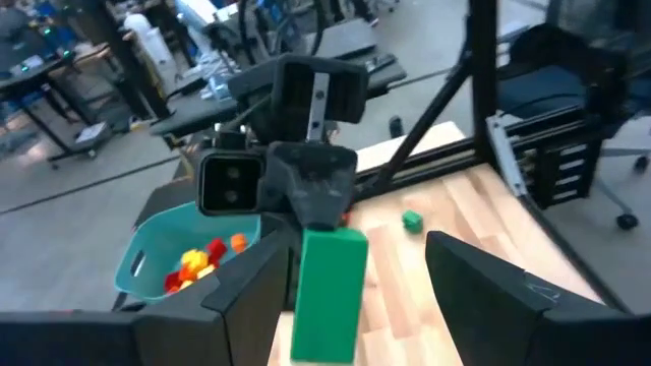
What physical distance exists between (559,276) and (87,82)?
5.712 metres

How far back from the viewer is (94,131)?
167.35 inches

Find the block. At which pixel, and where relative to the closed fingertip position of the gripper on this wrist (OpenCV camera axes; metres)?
(328,295), offset (-0.010, 0.029, 0.036)

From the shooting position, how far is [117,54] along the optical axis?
912mm

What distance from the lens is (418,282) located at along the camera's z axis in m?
0.526

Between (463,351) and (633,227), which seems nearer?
(463,351)

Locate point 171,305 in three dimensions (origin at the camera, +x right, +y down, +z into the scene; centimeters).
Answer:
(-2.9, 2.2, 6.0)

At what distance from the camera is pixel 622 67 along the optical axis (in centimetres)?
59.7

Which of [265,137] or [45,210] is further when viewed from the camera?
[45,210]

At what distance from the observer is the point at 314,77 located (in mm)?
217

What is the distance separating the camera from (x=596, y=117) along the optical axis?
64.8 cm

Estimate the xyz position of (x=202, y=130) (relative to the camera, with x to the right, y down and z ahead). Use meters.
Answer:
(-0.395, -0.175, 1.034)

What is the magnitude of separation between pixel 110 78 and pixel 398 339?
5.458 m

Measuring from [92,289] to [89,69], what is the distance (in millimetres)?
3717

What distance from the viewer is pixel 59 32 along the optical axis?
3.549 meters

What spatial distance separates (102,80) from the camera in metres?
4.646

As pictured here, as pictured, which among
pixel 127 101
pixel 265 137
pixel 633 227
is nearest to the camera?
pixel 265 137

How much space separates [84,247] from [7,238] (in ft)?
3.905
